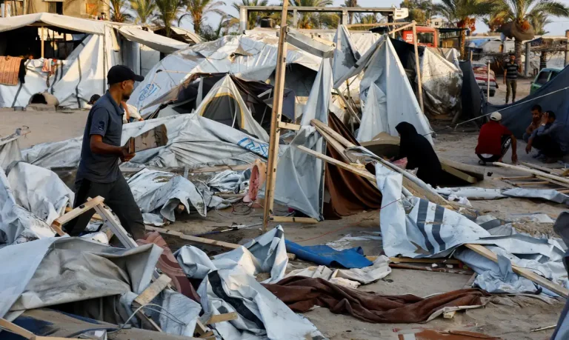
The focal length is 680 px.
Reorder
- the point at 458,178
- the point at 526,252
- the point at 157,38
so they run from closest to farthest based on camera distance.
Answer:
the point at 526,252 < the point at 458,178 < the point at 157,38

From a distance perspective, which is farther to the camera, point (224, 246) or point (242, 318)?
point (224, 246)

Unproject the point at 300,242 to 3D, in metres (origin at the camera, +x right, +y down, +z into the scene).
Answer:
(0.16, 0.72, 6.70)

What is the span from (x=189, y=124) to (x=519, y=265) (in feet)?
22.8

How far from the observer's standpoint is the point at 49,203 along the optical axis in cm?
573

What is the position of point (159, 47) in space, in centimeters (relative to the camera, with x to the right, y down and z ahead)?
(-409, -401, 2217)

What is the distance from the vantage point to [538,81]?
18094 mm

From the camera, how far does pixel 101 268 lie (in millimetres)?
3496

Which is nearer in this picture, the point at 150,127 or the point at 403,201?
the point at 403,201

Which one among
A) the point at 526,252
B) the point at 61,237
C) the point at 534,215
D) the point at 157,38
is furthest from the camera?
the point at 157,38

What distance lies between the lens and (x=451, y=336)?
4.22m

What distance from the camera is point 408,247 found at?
19.9 ft

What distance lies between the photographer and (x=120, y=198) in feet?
16.9

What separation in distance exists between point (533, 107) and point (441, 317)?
8828 mm

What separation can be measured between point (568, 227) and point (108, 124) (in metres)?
3.41

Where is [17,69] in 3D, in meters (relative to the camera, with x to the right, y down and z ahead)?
(-8.07, -3.04, 20.42)

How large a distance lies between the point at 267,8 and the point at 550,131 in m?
8.82

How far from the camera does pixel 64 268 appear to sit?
3.39m

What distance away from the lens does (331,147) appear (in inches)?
304

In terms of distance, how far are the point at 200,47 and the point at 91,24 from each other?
540cm

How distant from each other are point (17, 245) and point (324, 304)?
2.17 meters

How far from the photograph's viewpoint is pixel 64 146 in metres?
10.3

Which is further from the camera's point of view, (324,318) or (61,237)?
(324,318)
